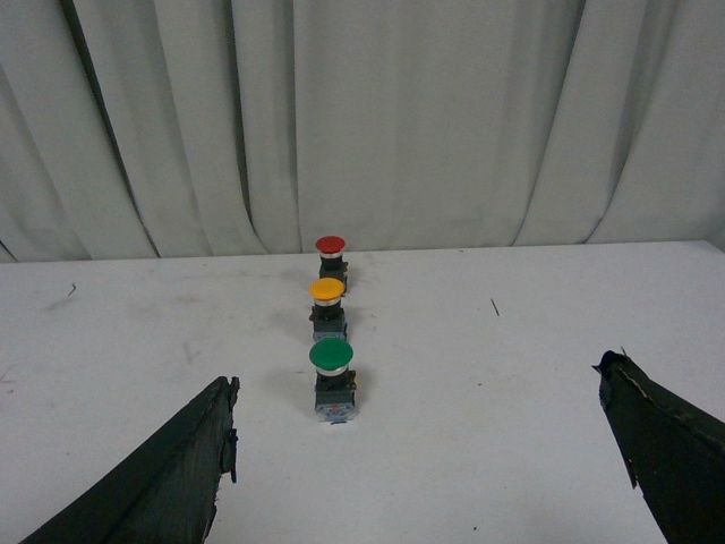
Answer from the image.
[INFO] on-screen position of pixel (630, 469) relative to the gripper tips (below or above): below
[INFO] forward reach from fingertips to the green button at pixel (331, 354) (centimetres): 23.2
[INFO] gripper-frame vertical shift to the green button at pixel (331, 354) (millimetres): down by 186
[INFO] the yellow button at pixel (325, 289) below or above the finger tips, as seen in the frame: above
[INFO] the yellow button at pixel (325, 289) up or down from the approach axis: down
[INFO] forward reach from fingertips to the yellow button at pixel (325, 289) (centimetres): 33.8
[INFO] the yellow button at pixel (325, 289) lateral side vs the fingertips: left
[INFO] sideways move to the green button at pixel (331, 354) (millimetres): left by 37
